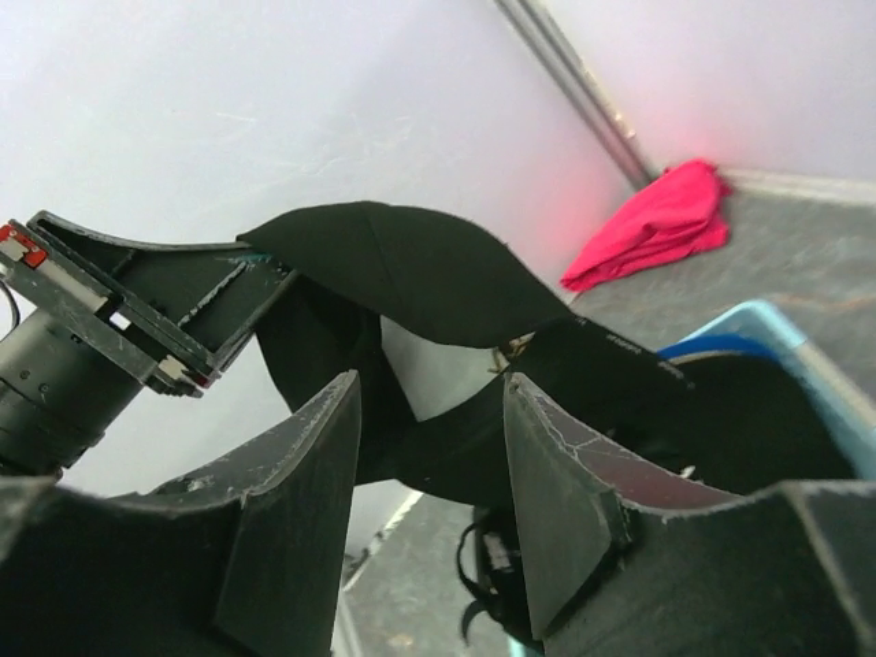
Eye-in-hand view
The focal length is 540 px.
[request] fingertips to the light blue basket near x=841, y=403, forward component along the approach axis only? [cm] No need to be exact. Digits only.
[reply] 11
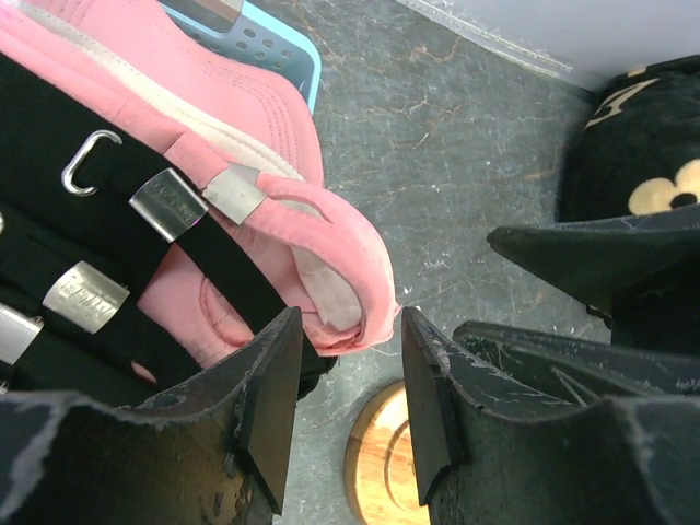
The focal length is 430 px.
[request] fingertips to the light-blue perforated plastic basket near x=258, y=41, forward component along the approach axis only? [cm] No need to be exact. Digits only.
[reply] 24
